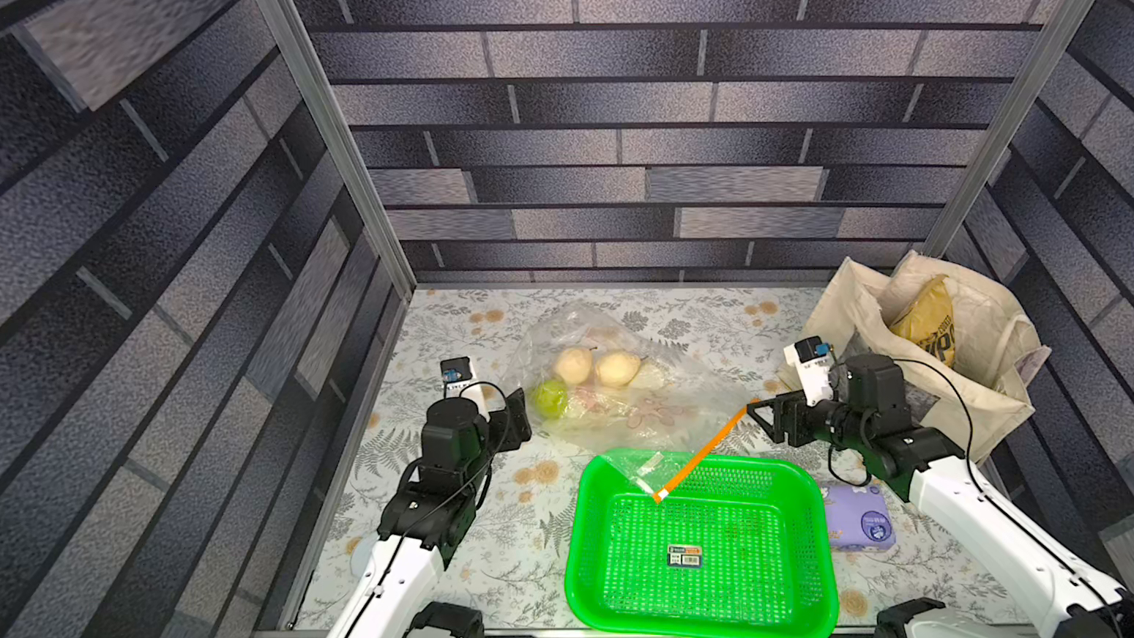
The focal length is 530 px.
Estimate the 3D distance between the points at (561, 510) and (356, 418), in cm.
48.6
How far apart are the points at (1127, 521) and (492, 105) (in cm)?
116.1
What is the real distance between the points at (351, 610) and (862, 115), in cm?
105.5
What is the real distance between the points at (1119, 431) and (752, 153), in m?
0.72
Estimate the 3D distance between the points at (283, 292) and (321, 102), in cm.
33.4
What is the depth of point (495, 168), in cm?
103.8
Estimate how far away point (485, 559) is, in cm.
85.1
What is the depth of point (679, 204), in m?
1.12
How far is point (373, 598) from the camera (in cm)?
48.6
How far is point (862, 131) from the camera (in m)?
0.99
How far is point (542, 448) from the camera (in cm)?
97.7
